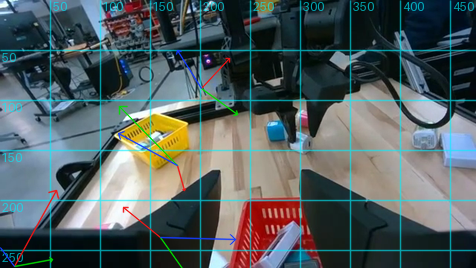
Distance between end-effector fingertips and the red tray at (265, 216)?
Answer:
Around 19.0 centimeters to the red tray at (265, 216).
